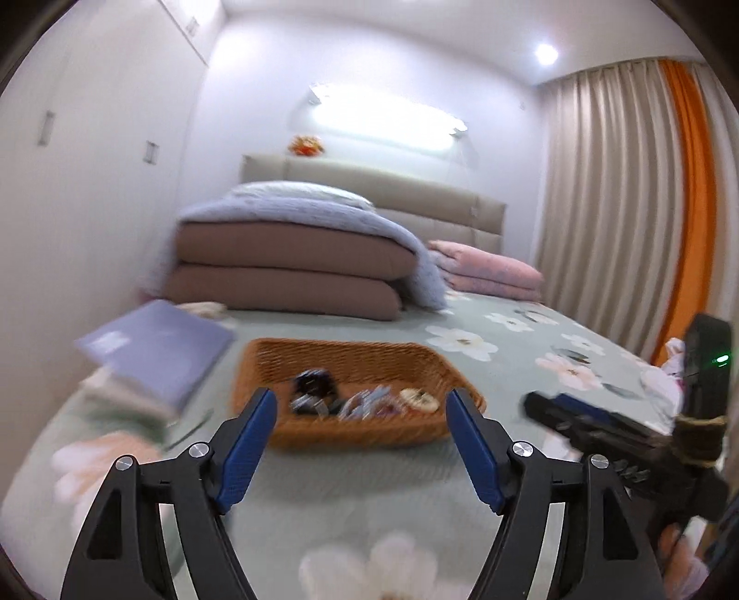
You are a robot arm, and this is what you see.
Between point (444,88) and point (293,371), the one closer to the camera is point (293,371).
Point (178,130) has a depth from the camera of 4.2 feet.
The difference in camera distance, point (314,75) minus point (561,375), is 3.0 feet.
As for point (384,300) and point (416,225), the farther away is point (416,225).
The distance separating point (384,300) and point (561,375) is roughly 1.6 feet.
